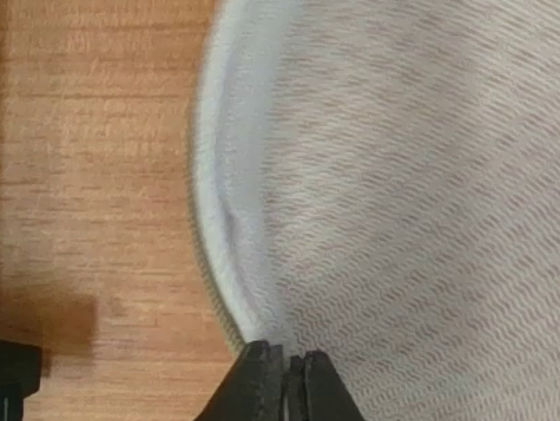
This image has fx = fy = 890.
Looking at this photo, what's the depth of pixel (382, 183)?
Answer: ~146 mm.
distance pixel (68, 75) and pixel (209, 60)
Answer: ~24 mm.
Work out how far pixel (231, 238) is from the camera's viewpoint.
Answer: ~147 mm.
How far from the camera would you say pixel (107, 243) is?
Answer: ~154 mm.
